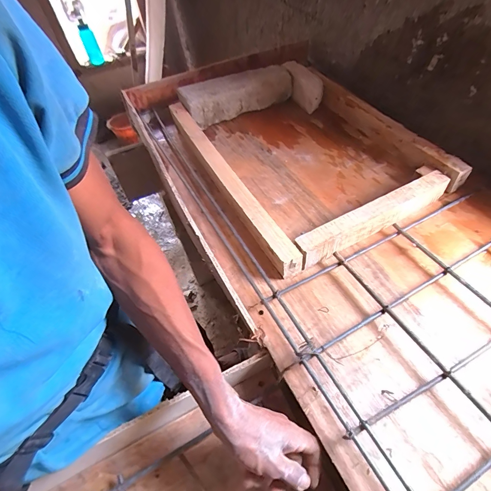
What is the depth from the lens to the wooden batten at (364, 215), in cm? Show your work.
Edges: (302, 253), (448, 178)
Actual span across the view ~ 29.8 cm
Span in pixels = sqrt((448 - 302)**2 + (253 - 178)**2) = 164 px
Focal length ~ 310 px
Depth = focal length * actual span / span in pixels = 310 * 29.8 / 164 = 56.3 cm
